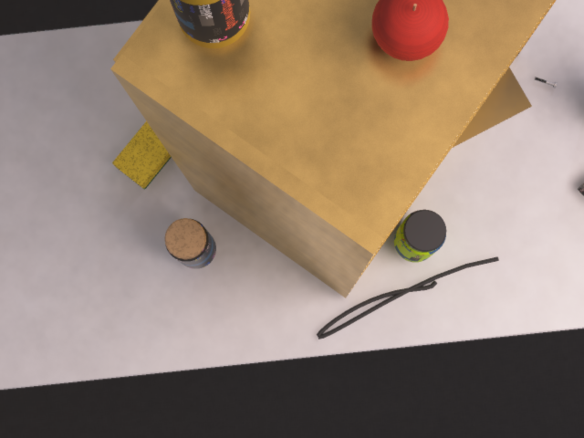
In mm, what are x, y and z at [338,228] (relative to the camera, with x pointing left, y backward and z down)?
(-40, -801, 8)

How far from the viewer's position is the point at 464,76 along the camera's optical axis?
0.819 metres

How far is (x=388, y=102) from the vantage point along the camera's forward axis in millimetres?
817

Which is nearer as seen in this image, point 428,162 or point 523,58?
point 428,162

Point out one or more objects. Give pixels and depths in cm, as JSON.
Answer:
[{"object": "sponge", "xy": [142, 157], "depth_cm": 141.6}]

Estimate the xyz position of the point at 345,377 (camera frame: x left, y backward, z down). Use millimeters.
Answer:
(-117, -2038, 346)

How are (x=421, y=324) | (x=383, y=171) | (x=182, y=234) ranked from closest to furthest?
(x=383, y=171) < (x=182, y=234) < (x=421, y=324)

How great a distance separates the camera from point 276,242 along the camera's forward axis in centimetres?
130.7

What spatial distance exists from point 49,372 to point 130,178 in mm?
317

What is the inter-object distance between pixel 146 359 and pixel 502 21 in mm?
800

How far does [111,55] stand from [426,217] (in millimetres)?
563

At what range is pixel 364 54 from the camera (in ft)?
2.703

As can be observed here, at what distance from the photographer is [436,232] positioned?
4.226 feet

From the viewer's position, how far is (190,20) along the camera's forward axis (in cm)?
76.5

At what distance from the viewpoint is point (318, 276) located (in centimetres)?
136.8

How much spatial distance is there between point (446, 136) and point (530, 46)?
0.716 m

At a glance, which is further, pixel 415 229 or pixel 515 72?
pixel 515 72

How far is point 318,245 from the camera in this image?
1.006 metres
